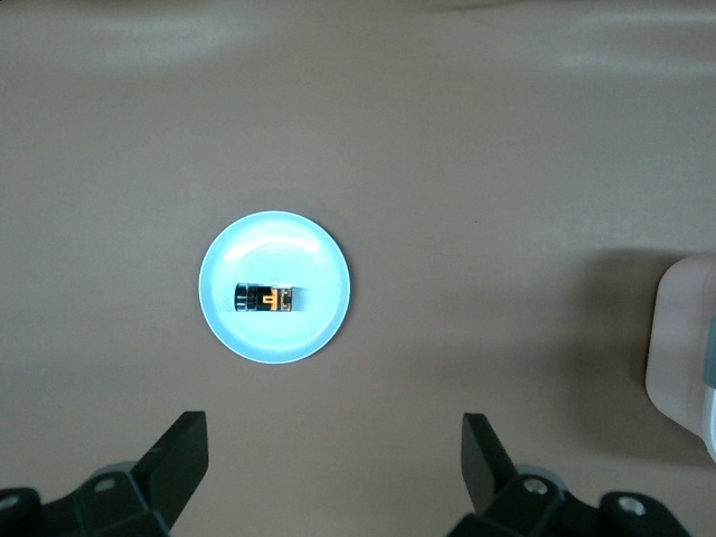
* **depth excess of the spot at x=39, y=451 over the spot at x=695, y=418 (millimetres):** 146
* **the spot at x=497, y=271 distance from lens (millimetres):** 533
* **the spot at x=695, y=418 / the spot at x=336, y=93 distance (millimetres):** 523
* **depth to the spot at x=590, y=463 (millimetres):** 532
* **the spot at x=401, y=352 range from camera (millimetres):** 540
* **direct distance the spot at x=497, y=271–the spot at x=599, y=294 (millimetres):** 128
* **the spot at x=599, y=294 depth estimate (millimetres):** 529
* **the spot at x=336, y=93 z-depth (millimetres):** 538
